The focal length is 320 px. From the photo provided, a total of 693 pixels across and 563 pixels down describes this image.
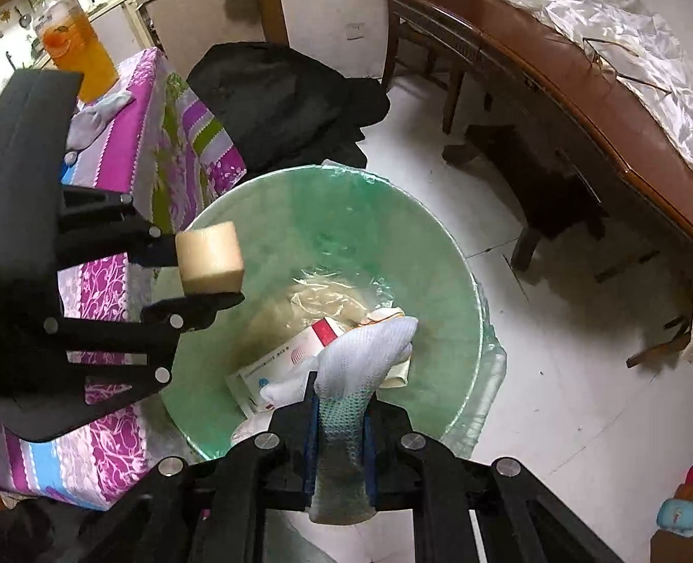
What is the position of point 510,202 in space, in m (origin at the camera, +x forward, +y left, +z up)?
(1.103, -0.650, 0.320)

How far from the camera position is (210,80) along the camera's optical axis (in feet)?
3.457

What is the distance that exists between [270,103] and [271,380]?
1135 mm

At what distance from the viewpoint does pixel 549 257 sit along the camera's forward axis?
39.55 inches

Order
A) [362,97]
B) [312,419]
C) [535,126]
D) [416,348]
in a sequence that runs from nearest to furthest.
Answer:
[312,419] → [416,348] → [535,126] → [362,97]

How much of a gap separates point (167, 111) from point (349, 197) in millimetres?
438

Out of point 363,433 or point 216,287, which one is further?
point 216,287

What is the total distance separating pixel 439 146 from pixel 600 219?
2.684ft

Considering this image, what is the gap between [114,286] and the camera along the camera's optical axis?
0.223m

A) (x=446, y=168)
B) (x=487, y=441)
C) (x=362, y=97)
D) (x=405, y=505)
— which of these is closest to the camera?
(x=405, y=505)

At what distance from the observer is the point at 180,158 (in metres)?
0.472

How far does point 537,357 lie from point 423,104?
124.7 cm

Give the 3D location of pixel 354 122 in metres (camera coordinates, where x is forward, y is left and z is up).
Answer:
(1.258, -0.036, 0.697)

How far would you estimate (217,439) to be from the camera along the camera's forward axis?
0.203 metres

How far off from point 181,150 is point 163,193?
17.3cm

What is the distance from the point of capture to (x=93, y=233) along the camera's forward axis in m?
0.117

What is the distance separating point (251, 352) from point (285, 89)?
1.161 m

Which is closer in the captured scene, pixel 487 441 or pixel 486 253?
pixel 487 441

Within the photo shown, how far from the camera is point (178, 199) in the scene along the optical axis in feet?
1.394

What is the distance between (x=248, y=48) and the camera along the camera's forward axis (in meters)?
1.119

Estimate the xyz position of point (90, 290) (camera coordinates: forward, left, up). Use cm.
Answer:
(22.4, 24.1, -0.4)

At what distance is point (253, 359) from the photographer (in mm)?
325

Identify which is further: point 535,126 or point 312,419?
point 535,126
